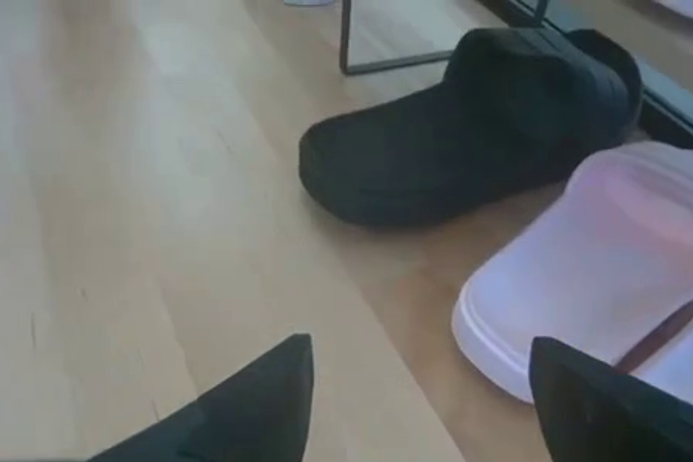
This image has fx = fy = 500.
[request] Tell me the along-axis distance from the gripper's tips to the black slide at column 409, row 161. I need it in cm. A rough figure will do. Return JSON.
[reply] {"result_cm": 22}
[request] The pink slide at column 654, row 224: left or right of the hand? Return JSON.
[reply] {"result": "right"}
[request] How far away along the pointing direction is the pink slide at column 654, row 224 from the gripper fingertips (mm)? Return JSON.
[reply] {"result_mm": 195}
